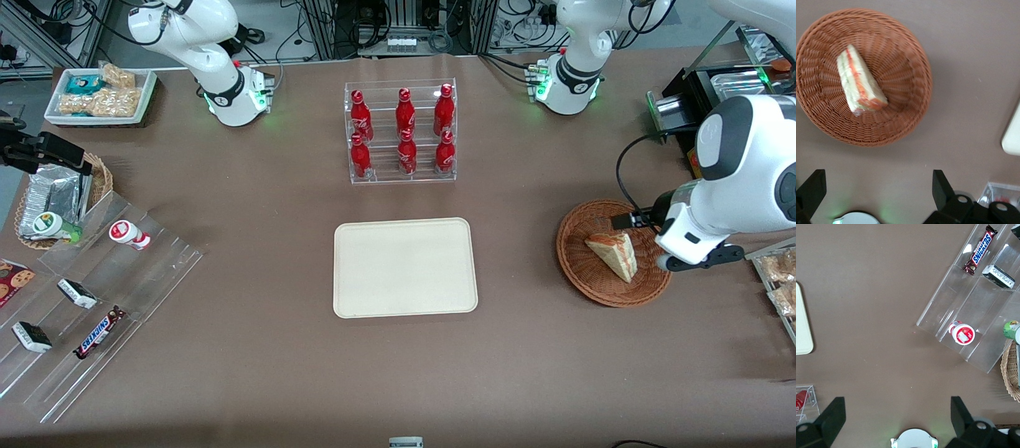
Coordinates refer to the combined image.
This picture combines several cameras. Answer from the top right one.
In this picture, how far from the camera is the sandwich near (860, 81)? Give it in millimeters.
It's roughly 326 millimeters from the lens.
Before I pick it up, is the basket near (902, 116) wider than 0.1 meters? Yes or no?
yes
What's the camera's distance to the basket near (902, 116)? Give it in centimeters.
It's 43.2 centimeters away.
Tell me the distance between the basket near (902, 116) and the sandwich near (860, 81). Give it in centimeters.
Estimated: 14.8 centimeters.
